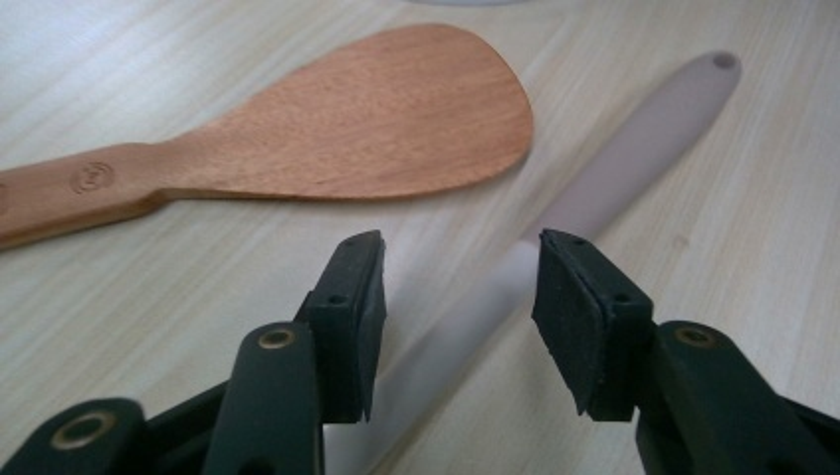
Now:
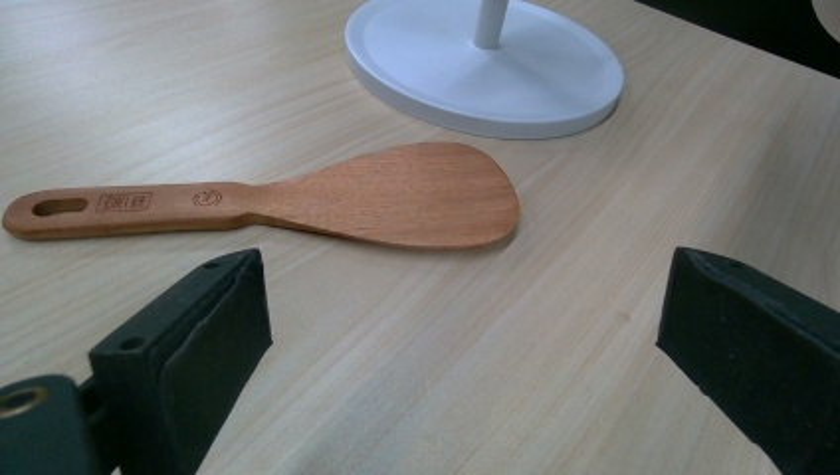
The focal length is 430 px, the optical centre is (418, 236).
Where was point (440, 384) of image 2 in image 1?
[468, 385]
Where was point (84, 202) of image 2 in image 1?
out of view
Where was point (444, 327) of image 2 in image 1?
[459, 303]
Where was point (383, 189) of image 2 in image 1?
[342, 114]
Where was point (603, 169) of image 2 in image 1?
[629, 28]
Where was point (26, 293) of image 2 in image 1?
out of view
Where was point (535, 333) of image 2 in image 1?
hidden
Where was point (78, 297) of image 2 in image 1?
out of view
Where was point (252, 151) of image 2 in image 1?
[146, 85]
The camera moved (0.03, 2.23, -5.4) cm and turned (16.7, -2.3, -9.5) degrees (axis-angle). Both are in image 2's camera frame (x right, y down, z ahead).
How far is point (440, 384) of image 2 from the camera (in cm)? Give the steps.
In image 1: (468, 385)
Lens distortion: small
Without the rotation = (468, 385) rotated by (-16.7, 2.3, 9.5) degrees = (454, 556)
Parallax in y = 556 − 384 = 172 px
Pixels from centre = 556 − 236 = 320 px
Depth = (focal length × move down − pixels from centre × move ahead) / parallax = (430 × 2.23 − 320 × (-5.4)) / 172 = (958.9 − (-1728)) / 172 = 2686.9 / 172 = 15.6 cm
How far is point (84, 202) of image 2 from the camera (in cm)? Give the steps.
In image 1: out of view, so can't triangulate
Estimated depth ≈ 18.3 cm
